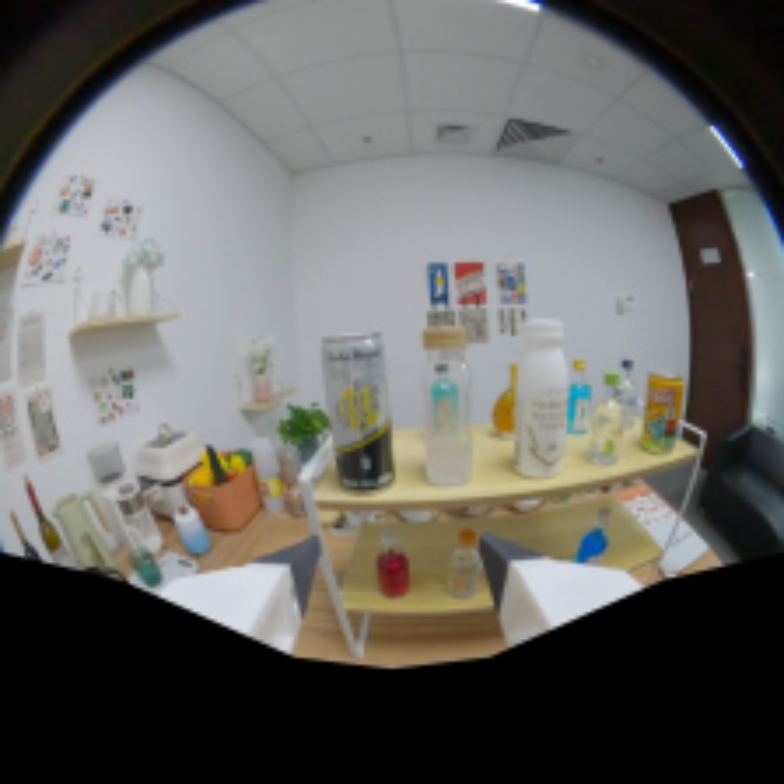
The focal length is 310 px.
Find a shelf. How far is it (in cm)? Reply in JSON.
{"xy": [526, 477], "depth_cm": 27.2}
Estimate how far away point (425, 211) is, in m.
1.85
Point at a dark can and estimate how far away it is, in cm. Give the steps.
Location: (358, 414)
Endpoints: (331, 415), (387, 409)
Span in pixels = √((387 - 331)² + (415 - 409)²) = 56 px
True span ≈ 4.8 cm
Depth = focal length · true span / span in pixels = 310 · 4.8 / 56 = 26.6 cm
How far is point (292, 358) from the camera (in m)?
2.05
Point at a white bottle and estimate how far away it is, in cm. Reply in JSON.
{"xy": [540, 400], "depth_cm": 24.7}
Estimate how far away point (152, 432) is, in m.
0.78
